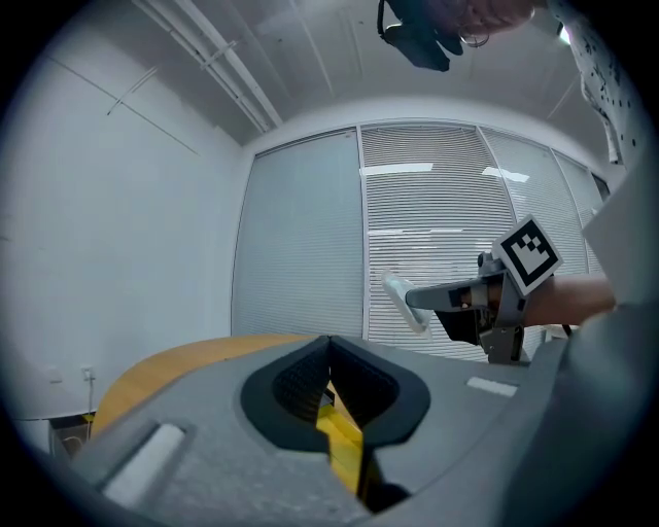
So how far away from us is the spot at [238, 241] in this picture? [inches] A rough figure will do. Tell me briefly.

51 in.

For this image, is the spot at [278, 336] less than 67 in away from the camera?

Yes.

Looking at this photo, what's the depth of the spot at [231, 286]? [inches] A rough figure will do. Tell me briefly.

About 49 in.

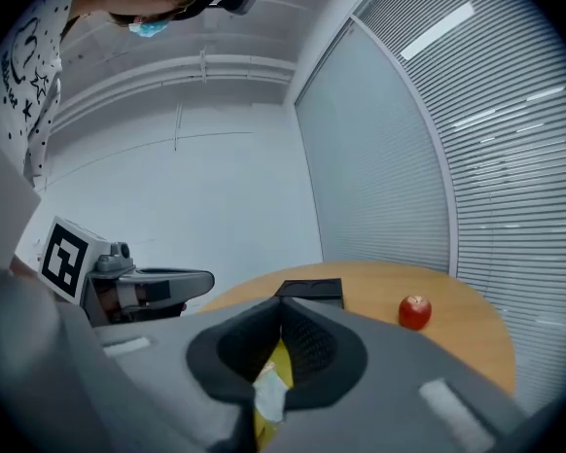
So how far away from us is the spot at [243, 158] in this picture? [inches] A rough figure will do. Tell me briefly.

61 in.

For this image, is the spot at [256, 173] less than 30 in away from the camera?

No.

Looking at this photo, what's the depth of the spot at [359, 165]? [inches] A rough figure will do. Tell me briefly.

About 35 in.

